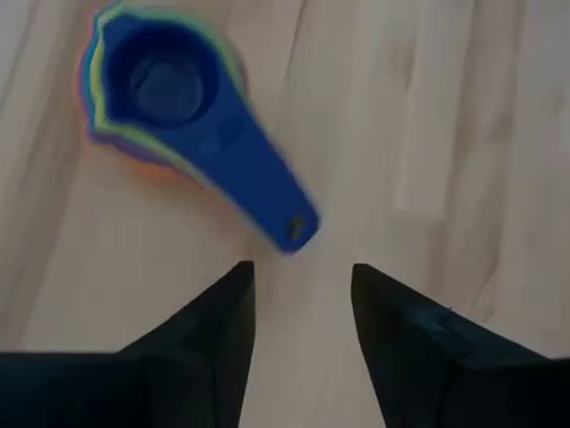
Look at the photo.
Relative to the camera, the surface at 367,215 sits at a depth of 26.7 cm.
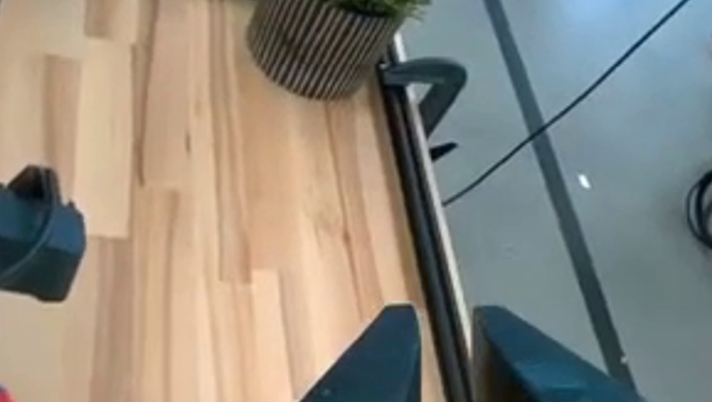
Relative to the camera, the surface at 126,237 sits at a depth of 61.4 cm.
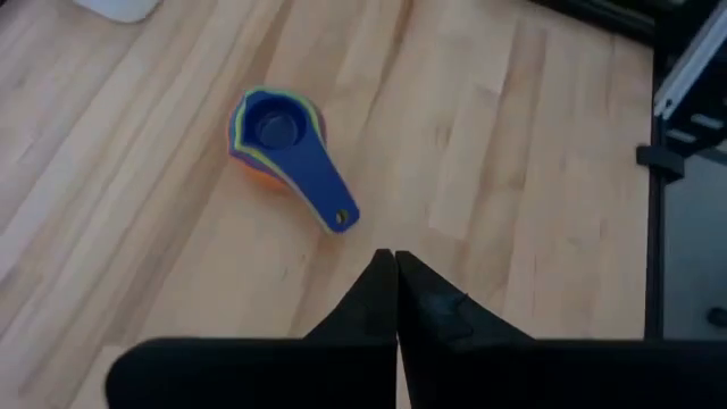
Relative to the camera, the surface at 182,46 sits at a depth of 38.7 cm.
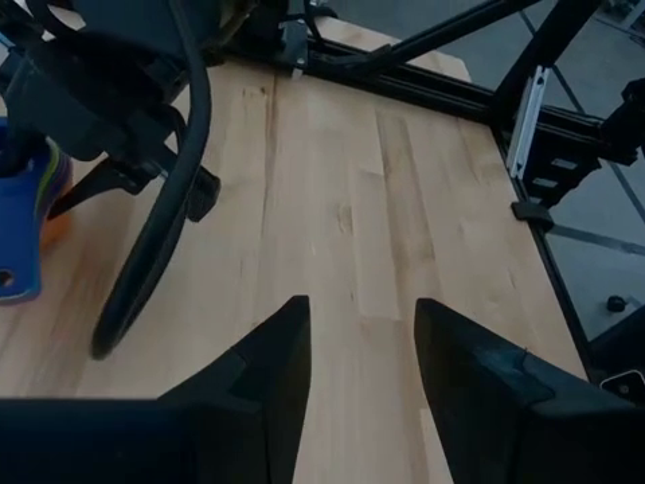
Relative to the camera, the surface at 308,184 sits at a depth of 46.5 cm.
